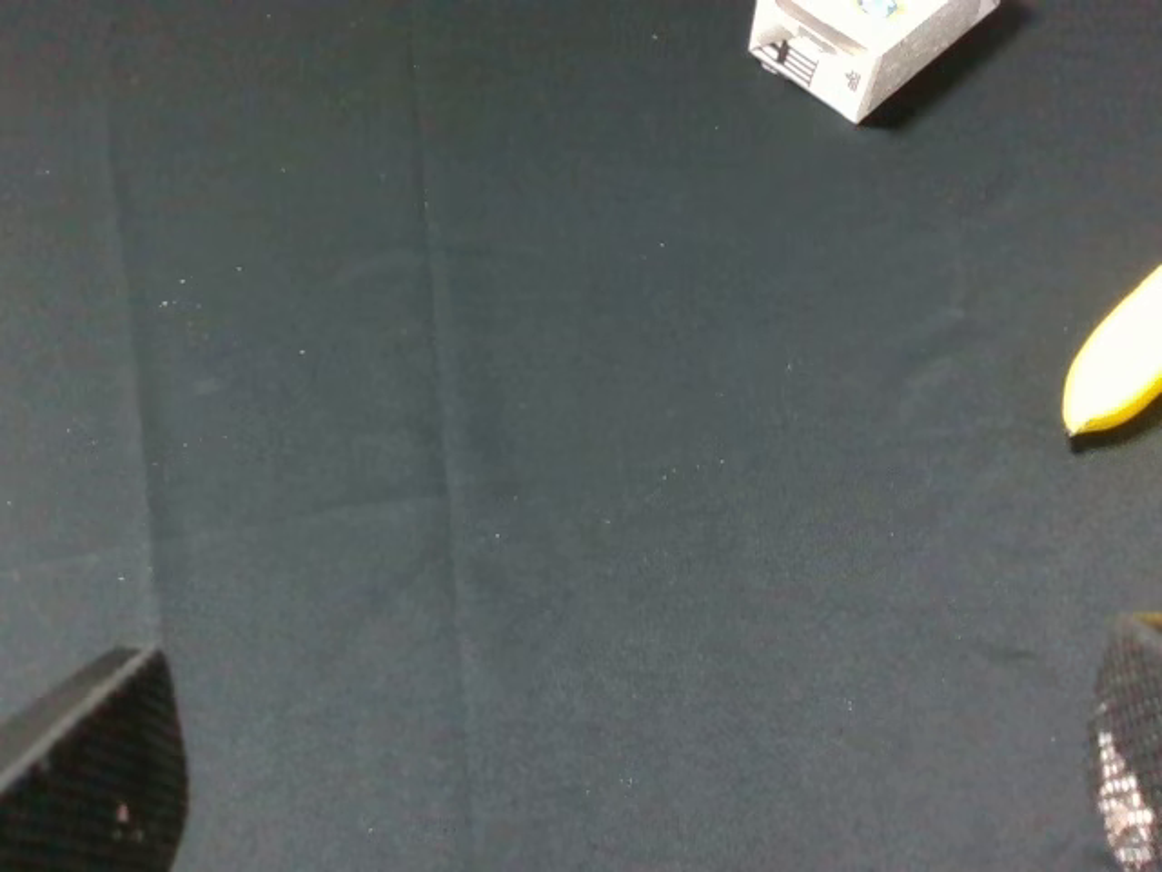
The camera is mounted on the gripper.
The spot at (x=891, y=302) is 0.000 m above the table.
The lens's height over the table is 0.351 m.
